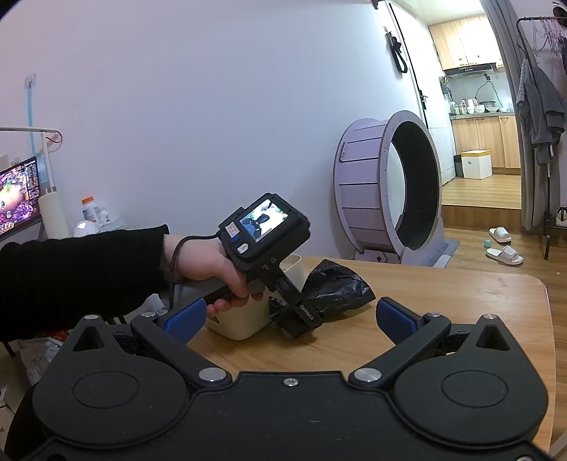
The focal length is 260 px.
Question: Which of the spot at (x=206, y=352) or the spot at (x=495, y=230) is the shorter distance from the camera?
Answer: the spot at (x=206, y=352)

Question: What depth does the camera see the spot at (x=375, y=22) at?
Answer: 1577 millimetres

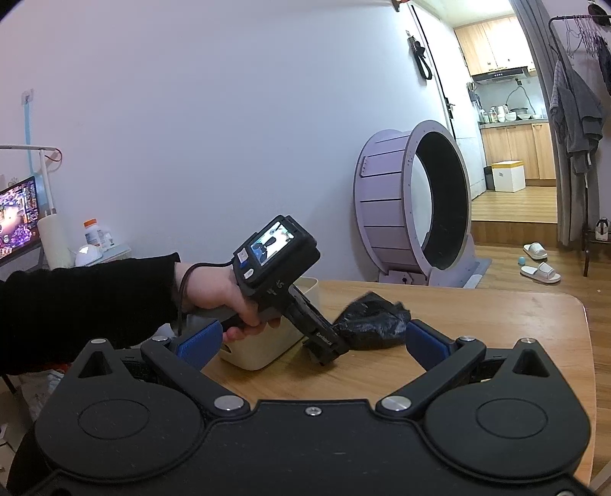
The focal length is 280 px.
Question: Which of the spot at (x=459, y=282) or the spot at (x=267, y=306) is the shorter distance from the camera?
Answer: the spot at (x=267, y=306)

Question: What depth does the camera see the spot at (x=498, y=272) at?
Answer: 1389 millimetres

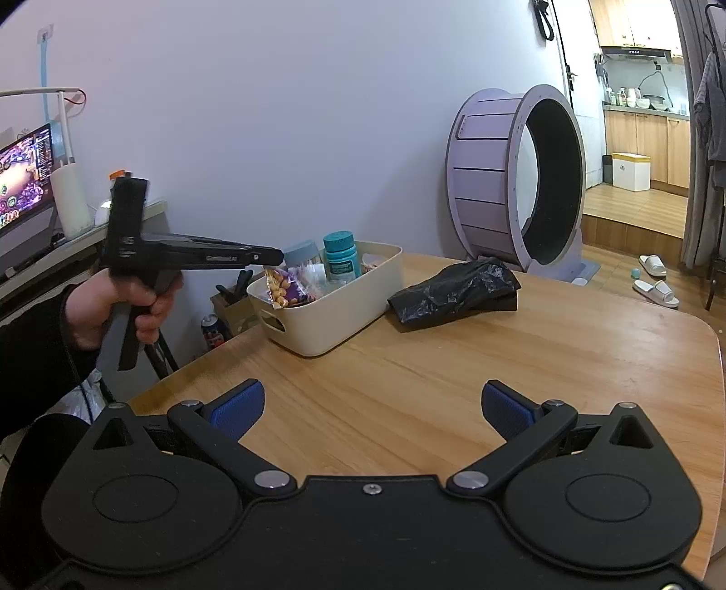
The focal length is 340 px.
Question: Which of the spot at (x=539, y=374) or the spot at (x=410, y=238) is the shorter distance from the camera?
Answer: the spot at (x=539, y=374)

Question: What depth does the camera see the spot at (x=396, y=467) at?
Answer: 234 millimetres

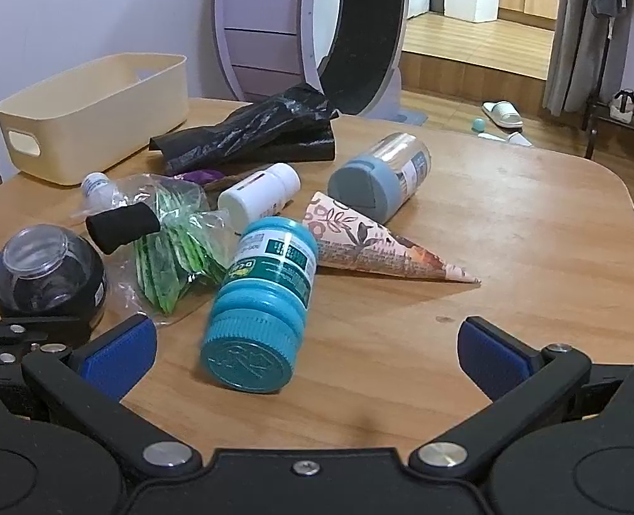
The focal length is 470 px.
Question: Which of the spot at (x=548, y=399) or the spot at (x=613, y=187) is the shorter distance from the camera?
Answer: the spot at (x=548, y=399)

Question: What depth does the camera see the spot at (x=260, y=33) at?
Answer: 1057 millimetres

